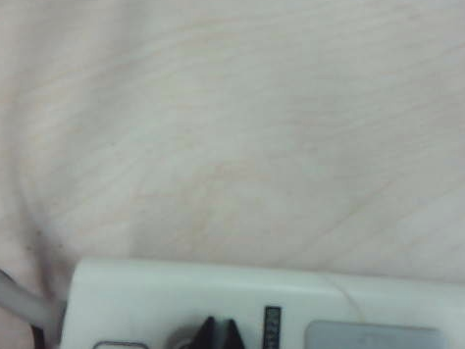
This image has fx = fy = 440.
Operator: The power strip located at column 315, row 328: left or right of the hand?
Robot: right
